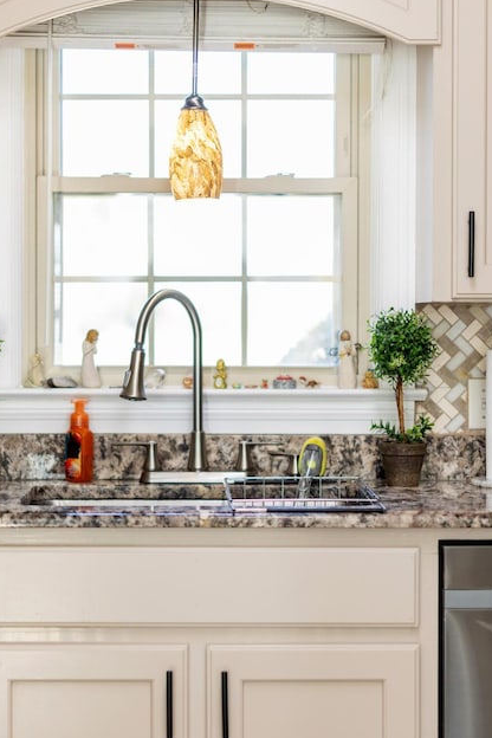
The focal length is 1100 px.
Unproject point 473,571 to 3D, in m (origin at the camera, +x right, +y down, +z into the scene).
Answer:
(0.46, 0.41, 2.24)

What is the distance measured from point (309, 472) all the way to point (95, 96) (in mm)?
1194

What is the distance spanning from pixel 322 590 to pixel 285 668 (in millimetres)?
176

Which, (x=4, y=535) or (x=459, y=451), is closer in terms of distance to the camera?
(x=4, y=535)

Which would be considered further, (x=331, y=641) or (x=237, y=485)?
(x=237, y=485)

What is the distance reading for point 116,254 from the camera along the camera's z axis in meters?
3.04

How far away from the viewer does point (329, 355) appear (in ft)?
10.0

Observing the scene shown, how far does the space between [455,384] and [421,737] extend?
3.34 feet

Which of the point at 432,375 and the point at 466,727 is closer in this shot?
the point at 466,727

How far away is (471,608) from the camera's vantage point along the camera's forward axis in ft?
7.34

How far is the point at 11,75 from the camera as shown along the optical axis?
291 cm

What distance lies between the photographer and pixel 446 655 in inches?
88.0

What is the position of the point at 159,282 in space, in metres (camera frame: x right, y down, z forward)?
(-0.24, -0.24, 3.04)

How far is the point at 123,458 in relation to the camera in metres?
2.86

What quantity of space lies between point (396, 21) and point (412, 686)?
1.50m

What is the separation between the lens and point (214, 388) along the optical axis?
2.96 m

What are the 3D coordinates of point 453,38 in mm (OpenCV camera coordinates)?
(481, -767, 2617)

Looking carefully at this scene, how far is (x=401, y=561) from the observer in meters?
2.23

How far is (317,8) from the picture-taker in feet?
8.55

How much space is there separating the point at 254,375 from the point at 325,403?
25 centimetres

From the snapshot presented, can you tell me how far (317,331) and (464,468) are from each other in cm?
55
